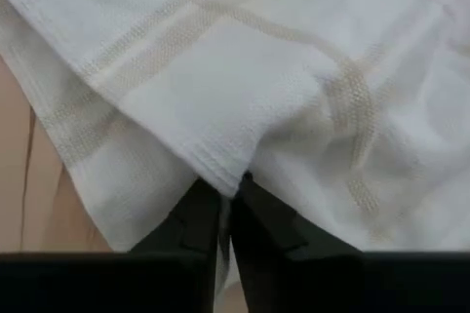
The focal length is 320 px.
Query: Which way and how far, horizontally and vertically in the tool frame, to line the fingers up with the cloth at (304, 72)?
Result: Right 0.029 meters, up 0.039 meters
